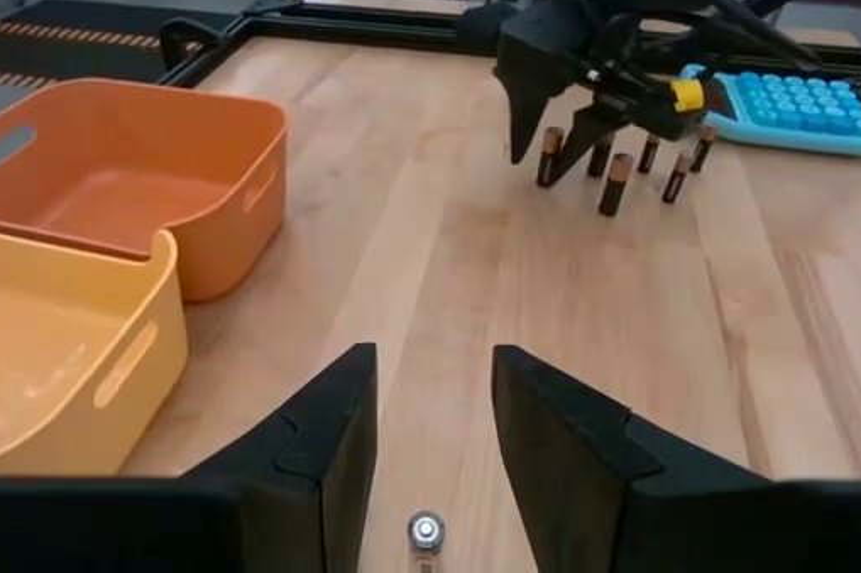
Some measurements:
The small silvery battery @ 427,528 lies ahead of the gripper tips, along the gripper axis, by 3 inches.
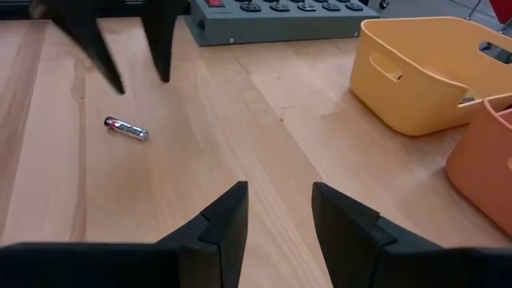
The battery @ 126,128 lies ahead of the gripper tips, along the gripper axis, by 5 inches.
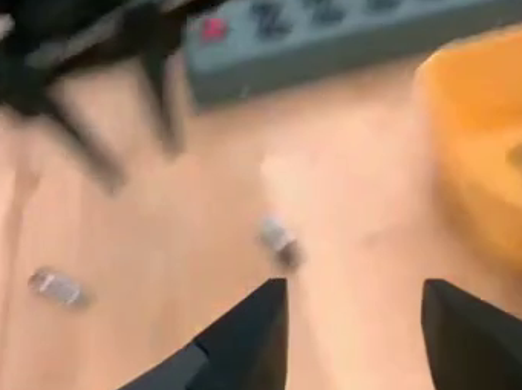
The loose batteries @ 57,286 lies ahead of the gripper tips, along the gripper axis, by 7 inches.
